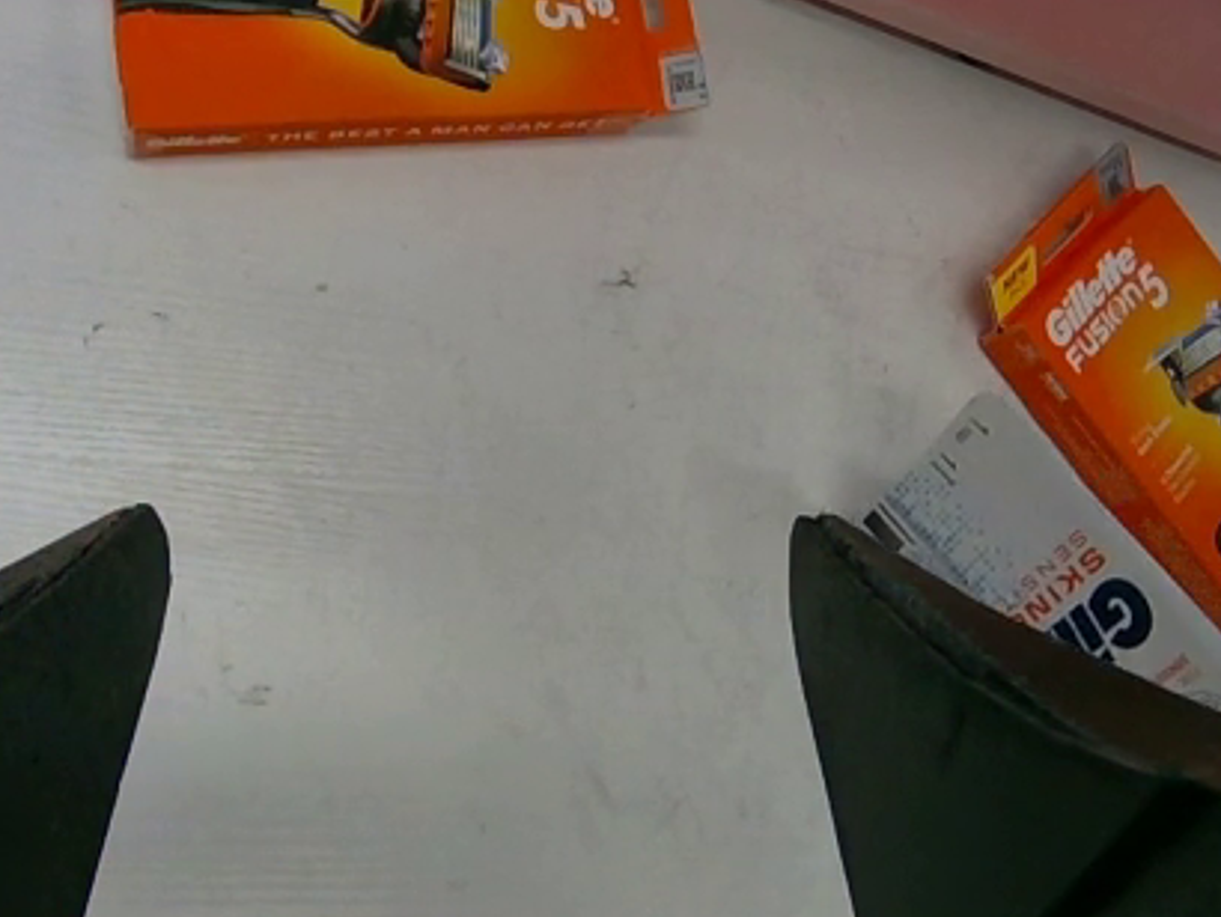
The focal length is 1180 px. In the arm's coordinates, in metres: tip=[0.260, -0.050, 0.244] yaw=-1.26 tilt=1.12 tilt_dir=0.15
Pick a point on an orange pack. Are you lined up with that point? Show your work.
Orange pack: pixel (1127, 337)
Going straight down, the gripper lands at: (287, 599)
Error right in the picture ≈ 0.313 m
Error up in the picture ≈ 0.105 m
Picture right, in the arm's axes = (cos(yaw), sin(yaw)) = (cos(-1.26), sin(-1.26)) = (0.306, -0.952)
Picture up, in the arm's axes = (-sin(yaw), cos(yaw)) = (0.952, 0.306)
Move = error right × picture right + error up × picture up = 0.313 × (0.306, -0.952) + 0.105 × (0.952, 0.306) = (0.196, -0.266) m
Goal = tip + move = (0.260, -0.050) + (0.196, -0.266) = (0.456, -0.316) m
Length of the move = √(0.196² + (-0.266)²) = 0.330 m
Lined up (within 0.02 m)? 0.330 ≥ 0.02, so no
